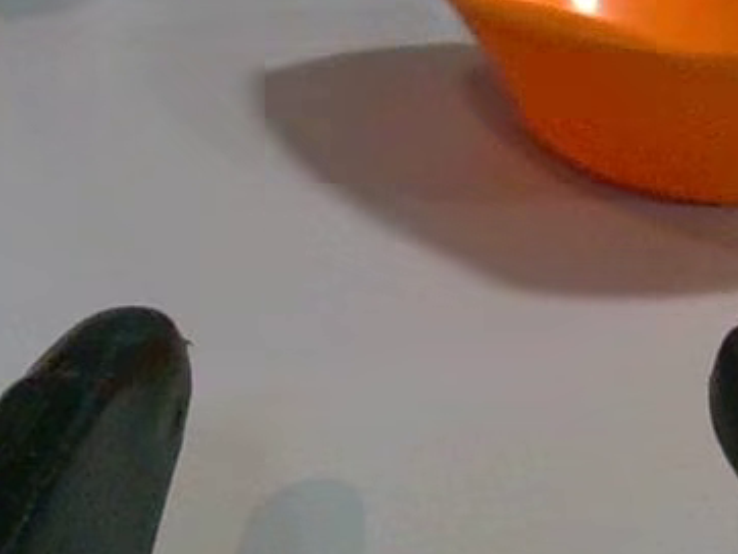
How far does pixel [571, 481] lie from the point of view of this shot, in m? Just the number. 0.151
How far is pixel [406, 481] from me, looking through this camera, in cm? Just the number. 14.7
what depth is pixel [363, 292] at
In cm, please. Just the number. 19.9
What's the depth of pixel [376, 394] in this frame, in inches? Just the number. 6.5
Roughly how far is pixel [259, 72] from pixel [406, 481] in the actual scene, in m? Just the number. 0.200
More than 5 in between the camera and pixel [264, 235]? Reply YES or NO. YES
